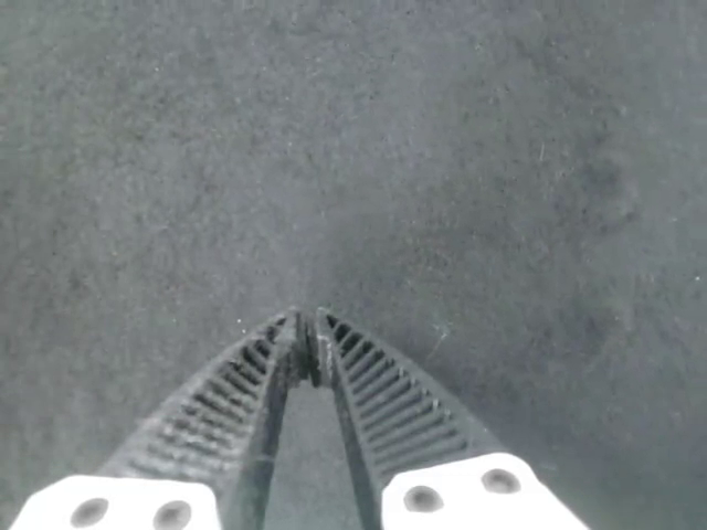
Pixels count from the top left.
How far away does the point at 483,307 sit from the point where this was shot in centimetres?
The point at 483,307 has a depth from the camera of 15.4 cm.
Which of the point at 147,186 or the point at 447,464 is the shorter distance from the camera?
Between the point at 147,186 and the point at 447,464, the lens is nearest to the point at 447,464.
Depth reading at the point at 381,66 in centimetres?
By my estimate, the point at 381,66 is 16.0 cm from the camera.
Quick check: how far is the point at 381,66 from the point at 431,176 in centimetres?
Between the point at 381,66 and the point at 431,176, the distance is 3.9 cm.
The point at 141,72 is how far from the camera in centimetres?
The depth of the point at 141,72 is 15.6 cm.
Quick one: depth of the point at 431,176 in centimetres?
By my estimate, the point at 431,176 is 15.8 cm from the camera.
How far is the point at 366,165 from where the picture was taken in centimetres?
The point at 366,165 is at a depth of 15.7 cm.
